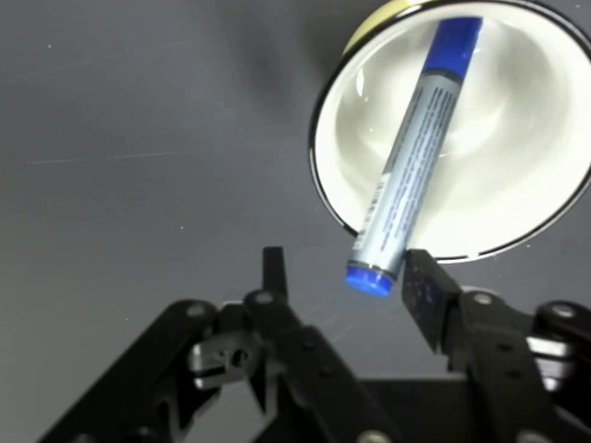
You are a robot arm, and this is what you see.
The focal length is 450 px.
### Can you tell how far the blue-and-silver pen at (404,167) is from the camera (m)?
0.157

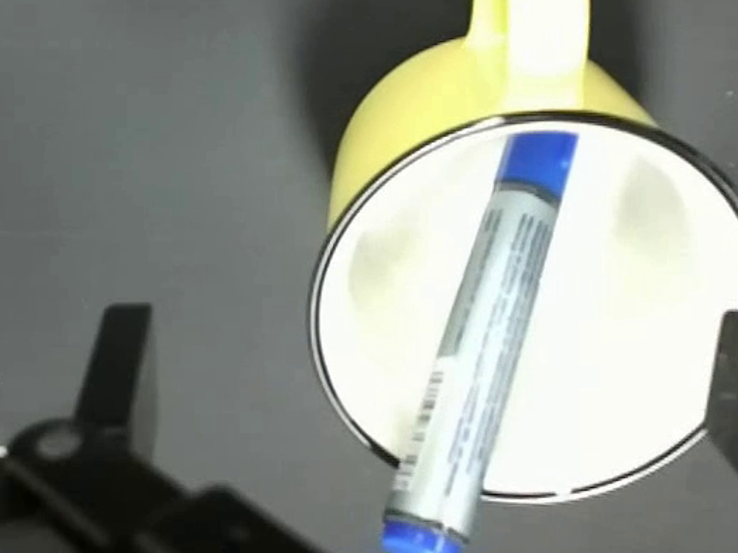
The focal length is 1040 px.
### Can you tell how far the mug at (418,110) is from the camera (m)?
0.237

